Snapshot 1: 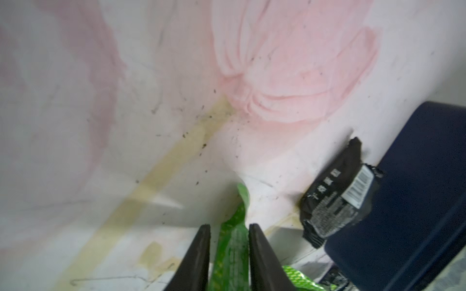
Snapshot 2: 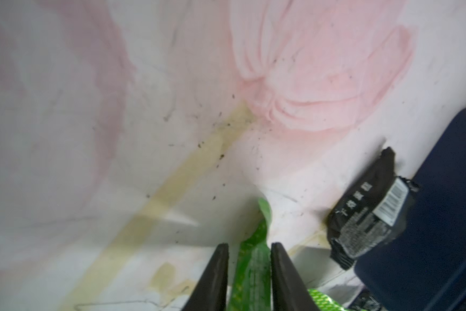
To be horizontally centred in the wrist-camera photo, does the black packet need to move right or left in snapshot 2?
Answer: left
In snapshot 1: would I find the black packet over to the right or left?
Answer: right
